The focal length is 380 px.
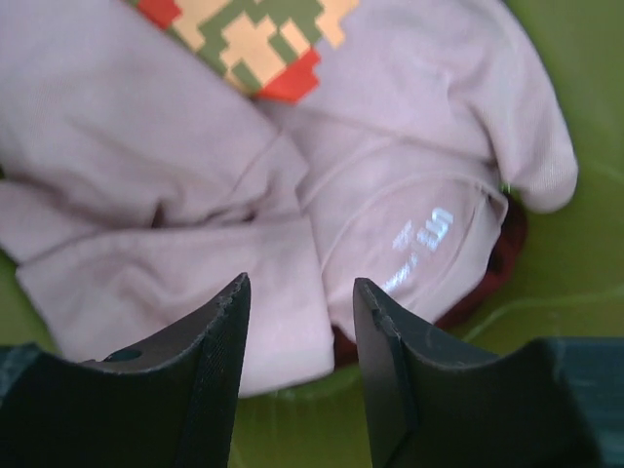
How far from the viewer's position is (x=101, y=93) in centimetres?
16.1

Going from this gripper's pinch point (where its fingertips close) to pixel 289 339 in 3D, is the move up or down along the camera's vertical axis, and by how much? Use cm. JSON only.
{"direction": "down", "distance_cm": 3.5}

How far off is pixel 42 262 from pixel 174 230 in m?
0.059

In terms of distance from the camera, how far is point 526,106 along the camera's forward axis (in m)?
0.192

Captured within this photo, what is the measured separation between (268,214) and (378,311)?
0.089 m

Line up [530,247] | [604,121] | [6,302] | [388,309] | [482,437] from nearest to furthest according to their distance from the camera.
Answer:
[482,437], [388,309], [6,302], [604,121], [530,247]

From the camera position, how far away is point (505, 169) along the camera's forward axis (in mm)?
210

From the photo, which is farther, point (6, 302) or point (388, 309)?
point (6, 302)

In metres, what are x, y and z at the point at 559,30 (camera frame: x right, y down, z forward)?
(0.111, -0.093, 0.171)

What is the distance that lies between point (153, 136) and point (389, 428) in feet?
0.477

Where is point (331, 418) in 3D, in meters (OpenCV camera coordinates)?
(0.011, 0.110, 0.229)

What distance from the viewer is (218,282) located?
17.9 centimetres

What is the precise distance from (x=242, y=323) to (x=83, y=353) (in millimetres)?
99

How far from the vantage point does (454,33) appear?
0.175 metres

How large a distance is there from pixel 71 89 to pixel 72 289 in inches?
3.41

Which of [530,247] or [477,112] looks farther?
[530,247]

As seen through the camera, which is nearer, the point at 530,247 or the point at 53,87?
the point at 53,87

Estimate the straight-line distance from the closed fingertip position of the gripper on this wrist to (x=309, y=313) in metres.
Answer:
0.048

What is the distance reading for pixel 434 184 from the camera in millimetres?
197

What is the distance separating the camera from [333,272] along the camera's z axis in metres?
0.194

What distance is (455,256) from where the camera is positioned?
0.202 metres

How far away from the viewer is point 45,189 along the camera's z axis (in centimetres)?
17.9

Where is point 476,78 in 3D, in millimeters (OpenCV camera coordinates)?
(78, -75, 181)

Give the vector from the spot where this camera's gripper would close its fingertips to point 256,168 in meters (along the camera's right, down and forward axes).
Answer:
(-0.021, -0.048, 0.020)

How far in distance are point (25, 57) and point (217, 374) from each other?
157 mm

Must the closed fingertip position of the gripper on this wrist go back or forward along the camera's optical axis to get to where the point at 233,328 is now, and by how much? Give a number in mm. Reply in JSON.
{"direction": "back", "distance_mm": 42}

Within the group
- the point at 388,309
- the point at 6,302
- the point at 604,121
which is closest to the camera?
the point at 388,309
